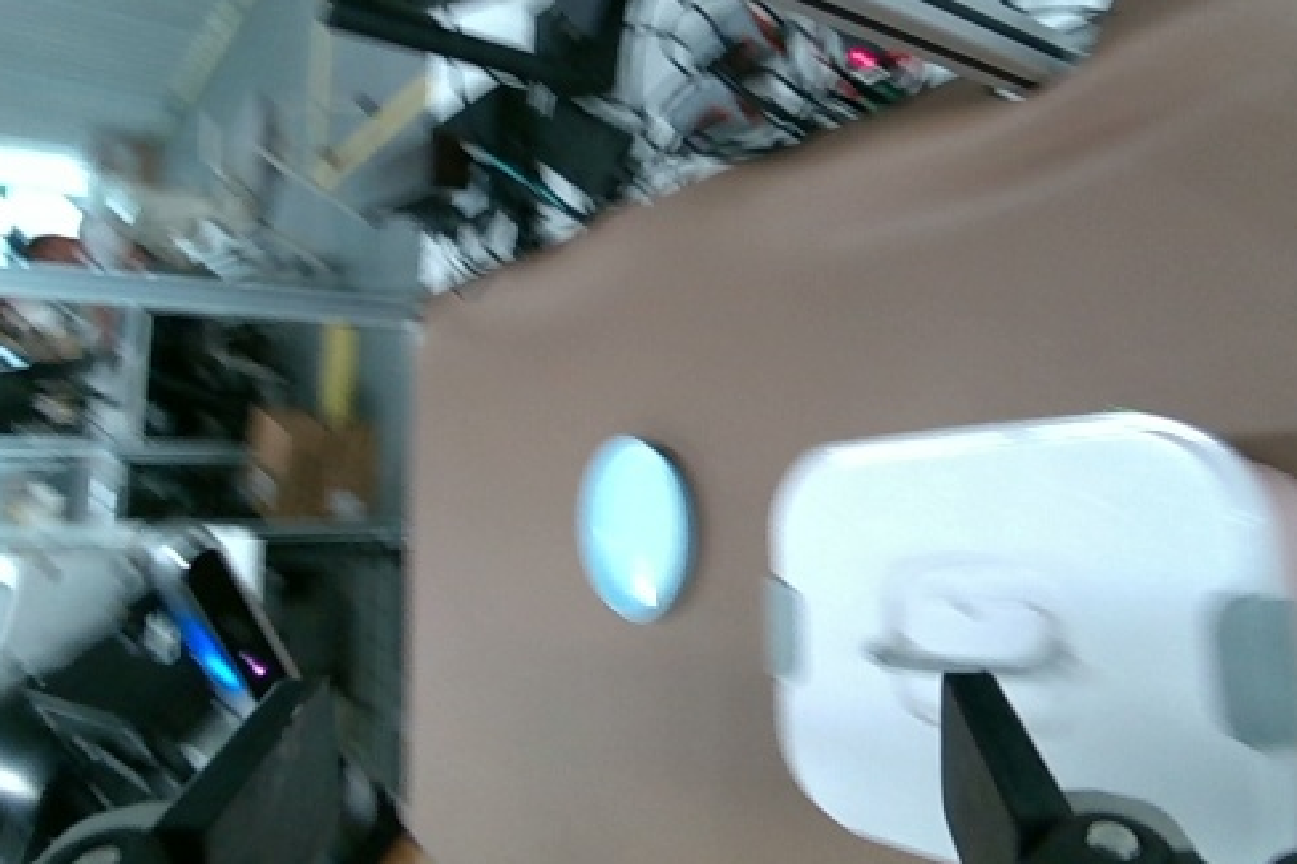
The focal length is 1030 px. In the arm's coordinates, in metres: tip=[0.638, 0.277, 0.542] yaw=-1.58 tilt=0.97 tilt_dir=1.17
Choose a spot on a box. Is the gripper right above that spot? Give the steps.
Box: at (1056, 623)
Spot straight below the gripper: right of the picture
Gap right in the picture ≈ -0.190 m
Gap up in the picture ≈ -0.026 m
Picture right, in the arm's axes = (cos(yaw), sin(yaw)) = (cos(-1.58), sin(-1.58)) = (-0.009, -1.000)
Picture up, in the arm's axes = (-sin(yaw), cos(yaw)) = (1.000, -0.009)
Move = gap right × picture right + gap up × picture up = -0.190 × (-0.009, -1.000) + (-0.026) × (1.000, -0.009) = (-0.024, 0.190) m
Goal = tip + move = (0.638, 0.277) + (-0.024, 0.190) = (0.614, 0.467) m
Length of the move = √((-0.024)² + 0.190²) = 0.192 m
Lined up (within 0.02 m)? 0.192 ≥ 0.02, so no
